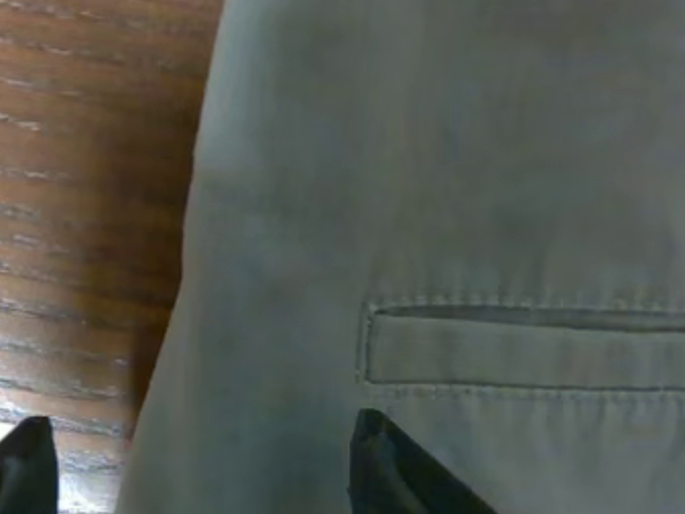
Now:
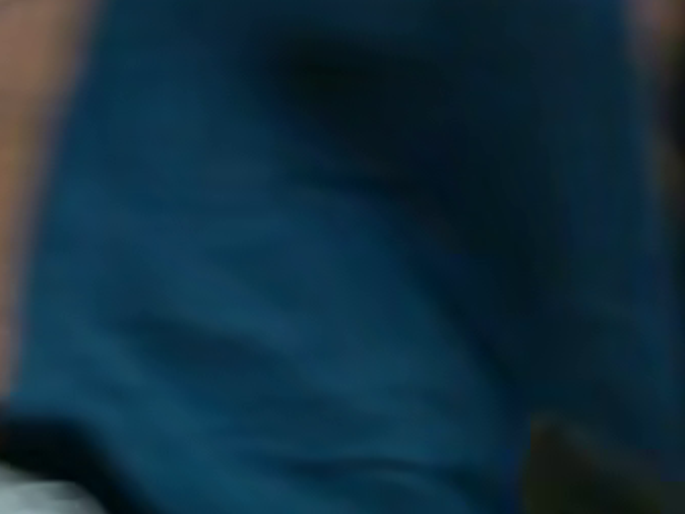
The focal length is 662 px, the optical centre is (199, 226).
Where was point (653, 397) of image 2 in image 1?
out of view
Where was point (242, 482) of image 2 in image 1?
out of view
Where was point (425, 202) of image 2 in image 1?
out of view
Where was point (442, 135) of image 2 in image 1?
out of view
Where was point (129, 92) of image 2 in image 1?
out of view
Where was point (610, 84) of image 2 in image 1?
out of view
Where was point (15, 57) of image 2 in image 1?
out of view
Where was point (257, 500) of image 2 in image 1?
out of view
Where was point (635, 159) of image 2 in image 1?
out of view
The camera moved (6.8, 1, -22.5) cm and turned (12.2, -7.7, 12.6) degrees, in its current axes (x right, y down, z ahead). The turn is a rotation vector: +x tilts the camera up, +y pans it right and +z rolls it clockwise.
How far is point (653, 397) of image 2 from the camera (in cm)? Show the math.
Match in image 1: out of view, so can't triangulate
Estimated depth ≈ 30.7 cm
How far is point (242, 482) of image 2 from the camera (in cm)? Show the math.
Match in image 1: out of view, so can't triangulate
Estimated depth ≈ 32.1 cm
